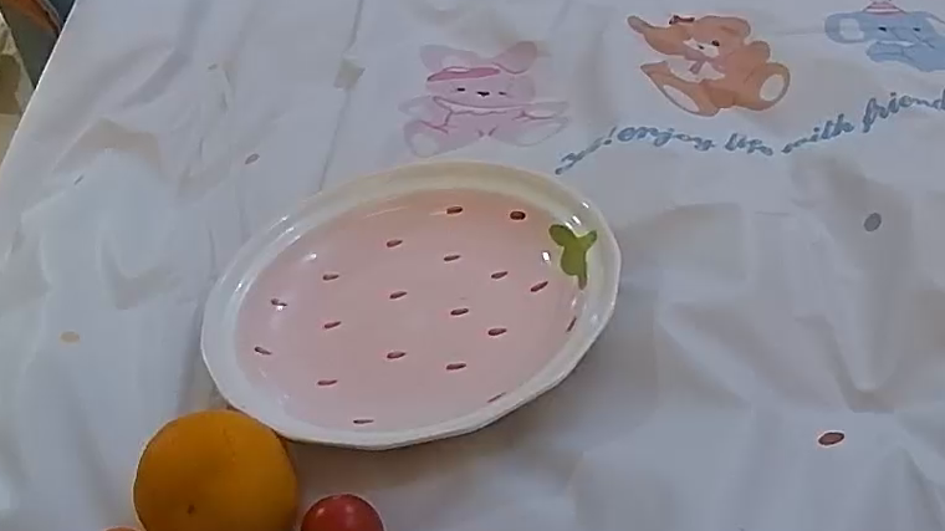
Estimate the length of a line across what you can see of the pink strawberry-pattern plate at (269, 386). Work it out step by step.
True size ≈ 19.5 cm
Edge pixels: (205, 360), (621, 252)
Apparent size = √((621 − 205)² + (360 − 252)²) = 430 px
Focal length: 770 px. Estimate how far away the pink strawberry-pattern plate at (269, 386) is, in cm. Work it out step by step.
Depth = focal length × true size / apparent size = 770 × 19.5 / 430 = 34.9 cm
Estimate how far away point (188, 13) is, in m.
0.615
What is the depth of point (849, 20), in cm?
49.4
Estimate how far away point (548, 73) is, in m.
0.507
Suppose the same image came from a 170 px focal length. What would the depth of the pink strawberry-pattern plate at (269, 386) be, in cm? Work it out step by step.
Depth = focal length × true size / apparent size = 170 × 19.5 / 430 = 7.7 cm
